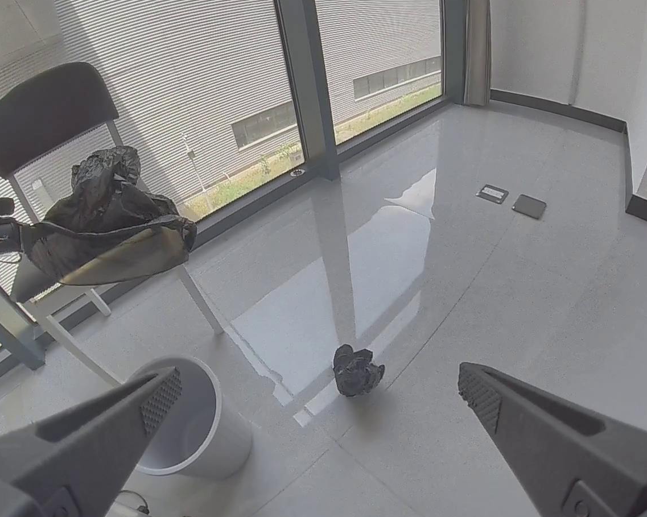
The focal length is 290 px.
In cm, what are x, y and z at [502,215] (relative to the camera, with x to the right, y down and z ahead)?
(70.7, -15.6, 104.8)

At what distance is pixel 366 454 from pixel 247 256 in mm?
762

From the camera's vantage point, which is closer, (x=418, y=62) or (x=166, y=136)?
(x=166, y=136)

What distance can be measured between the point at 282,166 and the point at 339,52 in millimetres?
649

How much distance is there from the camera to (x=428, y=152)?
1500mm

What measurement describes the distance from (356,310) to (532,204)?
88.2 cm

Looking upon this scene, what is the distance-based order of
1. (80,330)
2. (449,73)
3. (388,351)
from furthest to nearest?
(449,73)
(80,330)
(388,351)

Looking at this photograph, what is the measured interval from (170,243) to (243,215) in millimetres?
690

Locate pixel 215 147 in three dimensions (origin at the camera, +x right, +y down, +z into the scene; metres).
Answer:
(-0.439, -0.445, 1.092)

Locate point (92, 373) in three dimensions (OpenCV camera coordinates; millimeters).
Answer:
(-731, 389, 767)

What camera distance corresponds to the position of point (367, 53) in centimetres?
137.4

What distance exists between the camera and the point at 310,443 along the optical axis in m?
0.608

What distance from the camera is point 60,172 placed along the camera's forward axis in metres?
0.698

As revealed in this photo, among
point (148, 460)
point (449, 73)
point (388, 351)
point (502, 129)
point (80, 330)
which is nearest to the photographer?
point (148, 460)

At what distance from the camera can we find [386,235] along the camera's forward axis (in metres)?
1.065

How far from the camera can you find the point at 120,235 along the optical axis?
0.504 metres

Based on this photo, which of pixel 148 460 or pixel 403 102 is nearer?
pixel 148 460

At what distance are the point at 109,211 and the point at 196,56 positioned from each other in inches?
29.31

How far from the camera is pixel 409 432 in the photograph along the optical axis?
0.595 meters

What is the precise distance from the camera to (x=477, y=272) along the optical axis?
878 mm

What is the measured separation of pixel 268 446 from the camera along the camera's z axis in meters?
0.610

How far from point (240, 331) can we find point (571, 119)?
260.1 centimetres

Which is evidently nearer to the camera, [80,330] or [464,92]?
[80,330]
